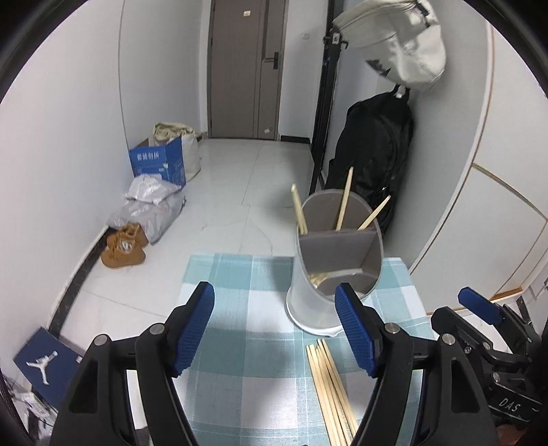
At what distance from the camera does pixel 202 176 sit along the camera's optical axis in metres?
1.545

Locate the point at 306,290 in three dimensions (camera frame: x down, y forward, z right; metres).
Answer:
(0.064, 0.232, 0.037)

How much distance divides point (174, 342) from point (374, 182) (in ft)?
1.591

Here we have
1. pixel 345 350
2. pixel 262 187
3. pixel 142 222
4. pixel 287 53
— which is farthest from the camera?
pixel 287 53

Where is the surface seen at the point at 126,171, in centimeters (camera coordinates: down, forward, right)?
(-38.2, 102.1, -89.6)

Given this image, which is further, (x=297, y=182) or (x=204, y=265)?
(x=297, y=182)

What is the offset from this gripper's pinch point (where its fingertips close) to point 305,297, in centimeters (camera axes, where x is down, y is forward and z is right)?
(4.0, 11.1, 3.8)

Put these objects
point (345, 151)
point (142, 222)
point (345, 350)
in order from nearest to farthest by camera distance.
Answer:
point (345, 350)
point (345, 151)
point (142, 222)

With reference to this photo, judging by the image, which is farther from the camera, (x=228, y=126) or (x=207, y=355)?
(x=228, y=126)

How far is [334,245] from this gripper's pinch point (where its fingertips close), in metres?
0.141

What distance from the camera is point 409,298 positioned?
0.331 metres

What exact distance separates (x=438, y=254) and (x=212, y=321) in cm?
50.2

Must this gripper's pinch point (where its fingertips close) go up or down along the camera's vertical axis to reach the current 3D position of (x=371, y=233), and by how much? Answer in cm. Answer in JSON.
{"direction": "up", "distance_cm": 3.6}

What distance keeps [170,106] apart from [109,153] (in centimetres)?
86.5

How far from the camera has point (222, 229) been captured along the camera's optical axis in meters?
1.087

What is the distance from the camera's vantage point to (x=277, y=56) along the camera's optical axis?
65.73 inches

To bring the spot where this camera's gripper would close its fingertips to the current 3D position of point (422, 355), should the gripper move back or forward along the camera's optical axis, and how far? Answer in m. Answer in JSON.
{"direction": "back", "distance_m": 0.072}

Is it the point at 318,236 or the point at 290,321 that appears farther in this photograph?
the point at 290,321

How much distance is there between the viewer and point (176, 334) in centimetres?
6.9

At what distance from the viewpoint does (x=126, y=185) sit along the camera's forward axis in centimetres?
104.5

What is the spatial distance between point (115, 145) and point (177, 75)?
102.7 cm

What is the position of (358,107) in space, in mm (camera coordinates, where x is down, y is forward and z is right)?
(-329, 446, 222)

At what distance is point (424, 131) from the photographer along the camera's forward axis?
355 millimetres

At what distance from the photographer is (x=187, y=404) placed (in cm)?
18.6

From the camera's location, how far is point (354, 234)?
244 mm

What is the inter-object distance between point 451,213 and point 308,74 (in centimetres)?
224.6

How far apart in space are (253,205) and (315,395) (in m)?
1.143
